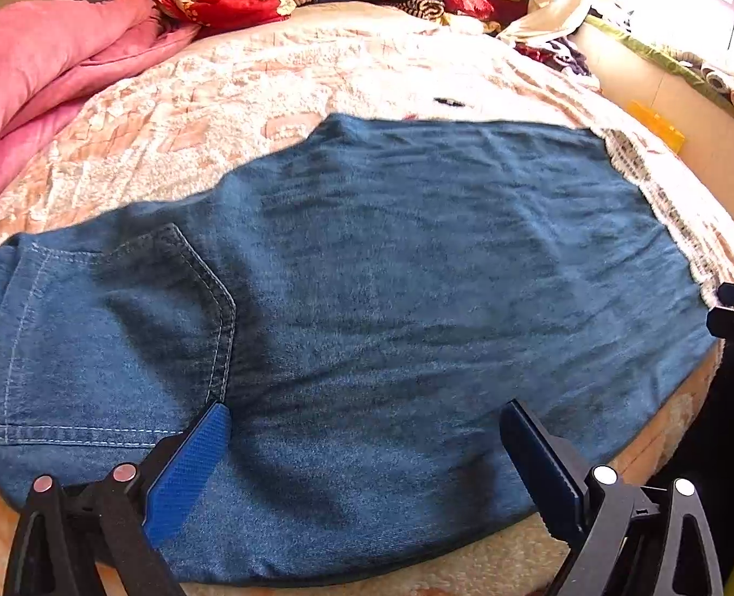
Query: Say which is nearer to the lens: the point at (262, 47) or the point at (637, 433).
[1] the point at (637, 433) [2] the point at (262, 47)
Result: [1]
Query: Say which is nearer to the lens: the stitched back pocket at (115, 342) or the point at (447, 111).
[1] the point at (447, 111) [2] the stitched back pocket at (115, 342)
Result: [2]
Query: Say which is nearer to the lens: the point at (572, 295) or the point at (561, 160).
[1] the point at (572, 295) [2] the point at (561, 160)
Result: [1]
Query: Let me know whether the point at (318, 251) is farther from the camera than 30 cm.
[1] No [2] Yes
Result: [1]
